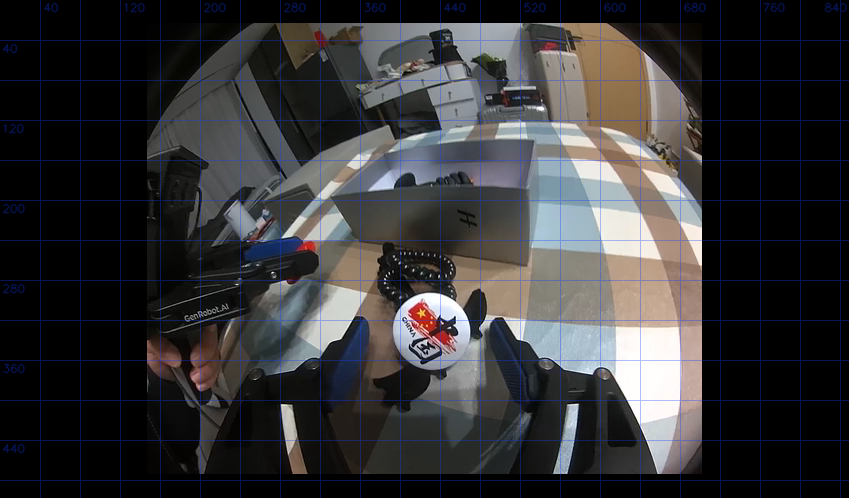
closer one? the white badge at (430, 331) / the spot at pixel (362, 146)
the white badge at (430, 331)

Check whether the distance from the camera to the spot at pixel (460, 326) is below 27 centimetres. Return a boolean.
true

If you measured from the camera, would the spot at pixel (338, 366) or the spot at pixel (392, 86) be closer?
the spot at pixel (338, 366)

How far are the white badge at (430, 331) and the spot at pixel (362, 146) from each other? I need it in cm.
57.0 centimetres

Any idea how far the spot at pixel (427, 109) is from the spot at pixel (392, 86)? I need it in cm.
51.8 centimetres

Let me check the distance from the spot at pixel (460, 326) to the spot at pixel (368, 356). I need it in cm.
7.3 centimetres

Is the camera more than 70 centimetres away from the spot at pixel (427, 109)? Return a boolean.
true

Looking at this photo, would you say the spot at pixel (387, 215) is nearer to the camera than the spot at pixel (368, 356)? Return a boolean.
false

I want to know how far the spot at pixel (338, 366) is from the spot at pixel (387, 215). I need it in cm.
13.1 centimetres

